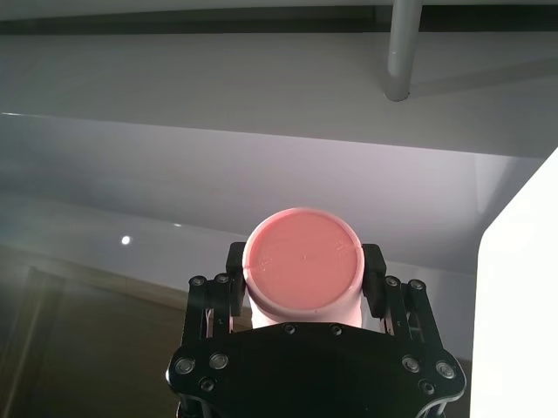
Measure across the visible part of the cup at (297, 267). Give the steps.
Physical size ~ 5.3 cm
Endpoints: (242, 267), (364, 267)
Size in pixels = 364 - 242 = 122 px
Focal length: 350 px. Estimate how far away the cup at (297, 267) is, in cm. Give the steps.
Distance from the camera = focal length * physical size / size in pixels = 350 * 5.3 / 122 = 15.2 cm
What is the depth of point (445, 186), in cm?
70.2
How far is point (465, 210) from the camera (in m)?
0.749
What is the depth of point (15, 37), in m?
1.162
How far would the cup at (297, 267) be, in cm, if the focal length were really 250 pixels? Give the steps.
Distance from the camera = focal length * physical size / size in pixels = 250 * 5.3 / 122 = 10.9 cm
